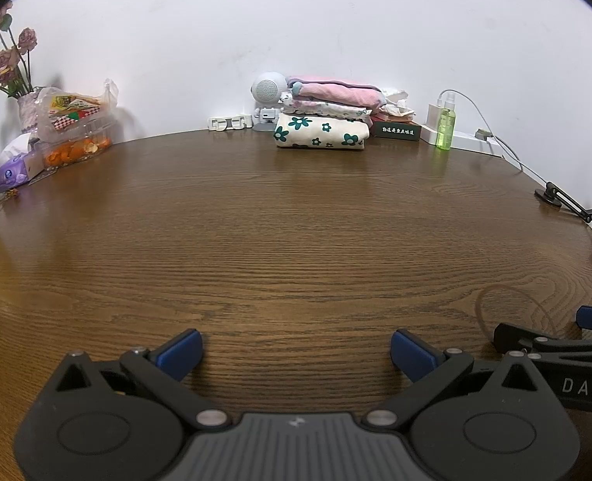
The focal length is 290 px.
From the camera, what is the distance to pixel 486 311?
0.172 meters

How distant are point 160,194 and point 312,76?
0.347 m

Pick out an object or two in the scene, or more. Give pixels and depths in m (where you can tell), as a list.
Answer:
- brown wood-grain desk (298, 236): 0.248 m
- purple tissue pack (14, 174)

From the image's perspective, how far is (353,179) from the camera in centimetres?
35.8

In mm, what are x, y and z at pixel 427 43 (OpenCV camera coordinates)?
(300, -467, 512)

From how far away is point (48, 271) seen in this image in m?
0.208

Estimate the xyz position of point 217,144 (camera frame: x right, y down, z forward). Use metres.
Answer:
(-0.147, -0.183, 0.515)

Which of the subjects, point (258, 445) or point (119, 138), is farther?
point (119, 138)

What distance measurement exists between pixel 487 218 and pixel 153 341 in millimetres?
351

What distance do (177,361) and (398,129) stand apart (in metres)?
0.591

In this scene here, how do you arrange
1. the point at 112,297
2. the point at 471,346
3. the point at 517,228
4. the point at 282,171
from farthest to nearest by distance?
the point at 282,171 → the point at 517,228 → the point at 112,297 → the point at 471,346

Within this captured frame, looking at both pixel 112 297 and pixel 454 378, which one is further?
pixel 112 297

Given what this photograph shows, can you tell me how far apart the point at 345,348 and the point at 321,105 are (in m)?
0.380

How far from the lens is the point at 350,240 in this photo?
0.798 ft

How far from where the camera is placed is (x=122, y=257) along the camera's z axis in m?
0.225

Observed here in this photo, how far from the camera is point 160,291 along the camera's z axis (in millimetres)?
191

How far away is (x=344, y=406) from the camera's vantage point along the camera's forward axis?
0.124 meters

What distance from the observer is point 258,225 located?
0.263 meters
